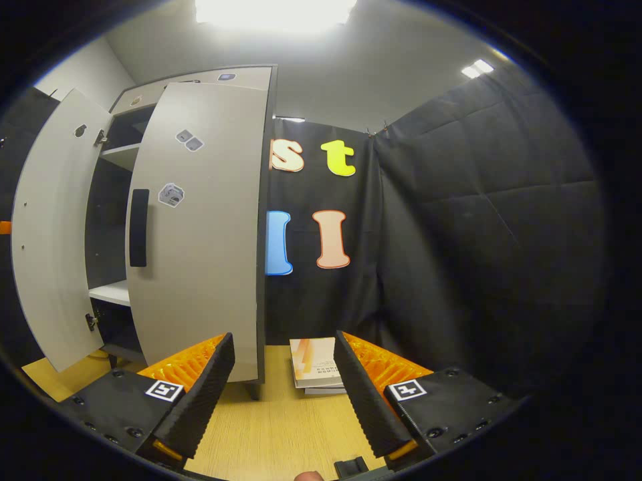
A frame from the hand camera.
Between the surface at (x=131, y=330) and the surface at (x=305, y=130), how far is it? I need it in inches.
54.0
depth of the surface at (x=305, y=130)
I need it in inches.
42.1
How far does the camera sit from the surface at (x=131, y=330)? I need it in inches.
17.6
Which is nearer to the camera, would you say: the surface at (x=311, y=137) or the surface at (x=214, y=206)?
surface at (x=214, y=206)
